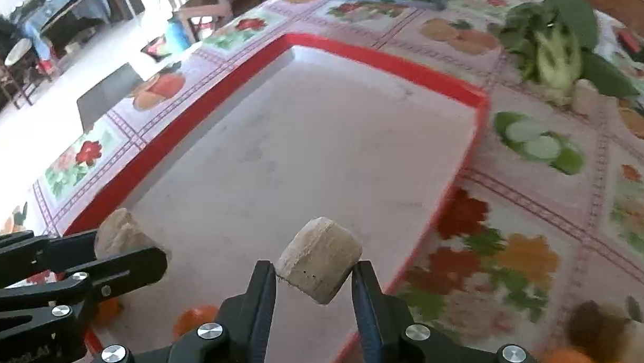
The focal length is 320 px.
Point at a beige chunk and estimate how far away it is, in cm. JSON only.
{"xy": [316, 262], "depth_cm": 11.3}
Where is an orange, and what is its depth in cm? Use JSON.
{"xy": [559, 362], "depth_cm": 10.4}
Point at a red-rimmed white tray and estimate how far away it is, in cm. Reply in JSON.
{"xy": [360, 138], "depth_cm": 23.3}
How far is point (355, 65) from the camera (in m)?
0.270
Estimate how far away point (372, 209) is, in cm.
19.8
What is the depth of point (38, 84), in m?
2.482
